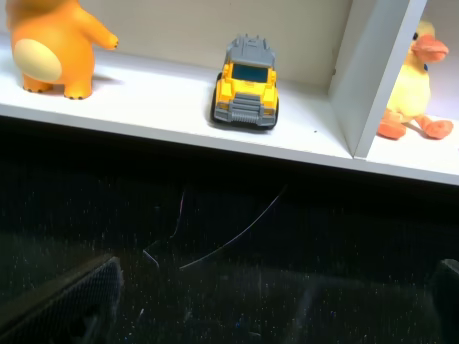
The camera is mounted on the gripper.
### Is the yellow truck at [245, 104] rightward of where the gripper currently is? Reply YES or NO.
NO

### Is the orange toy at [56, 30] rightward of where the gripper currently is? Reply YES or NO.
NO

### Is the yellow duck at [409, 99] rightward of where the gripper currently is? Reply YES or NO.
YES

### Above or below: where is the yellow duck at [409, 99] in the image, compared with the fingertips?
Above

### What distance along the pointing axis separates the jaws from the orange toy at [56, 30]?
Approx. 0.231m

